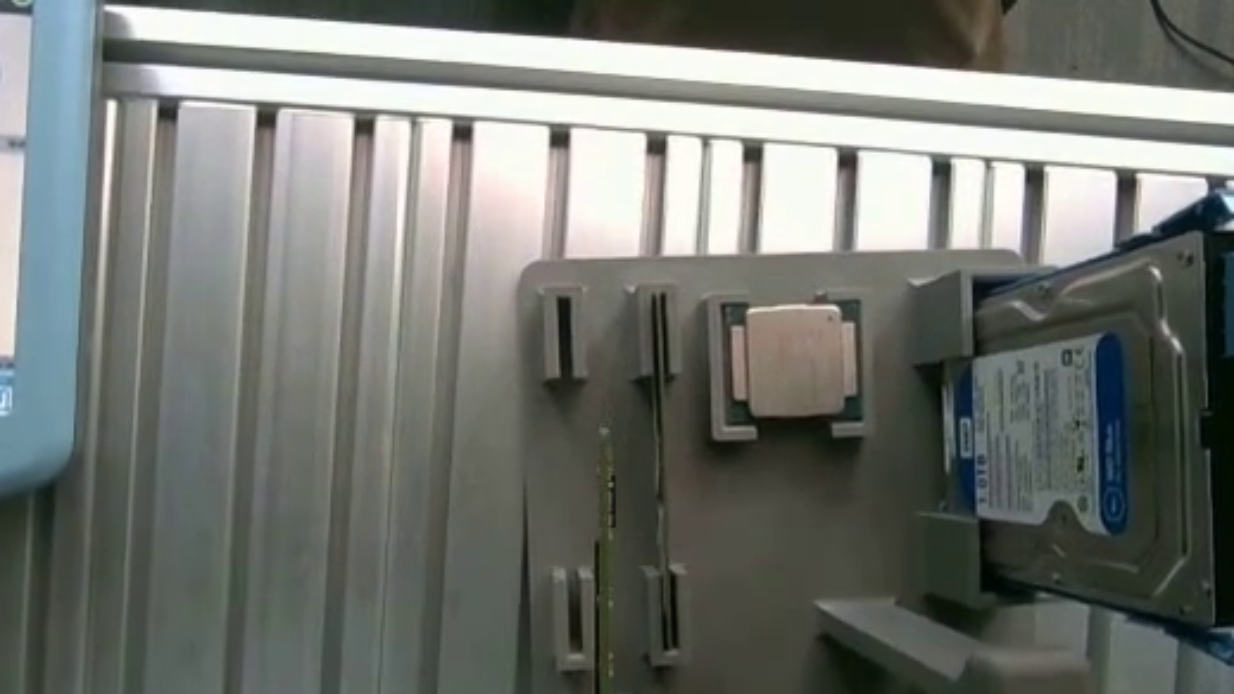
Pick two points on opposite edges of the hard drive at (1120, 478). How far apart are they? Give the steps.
Physical size ≈ 10.2 cm
Opposite edges: (1116, 606), (1128, 248)
Apparent size = √((1128 - 1116)² + (606 - 248)²) = 358 px
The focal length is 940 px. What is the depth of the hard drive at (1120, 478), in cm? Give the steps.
Depth = focal length · physical size / apparent size = 940 · 10.2 / 358 = 26.8 cm
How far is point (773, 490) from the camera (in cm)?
37.6
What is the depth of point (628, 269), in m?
0.376
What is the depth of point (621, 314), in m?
0.374
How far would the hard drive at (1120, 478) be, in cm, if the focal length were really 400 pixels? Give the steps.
Depth = focal length · physical size / apparent size = 400 · 10.2 / 358 = 11.4 cm
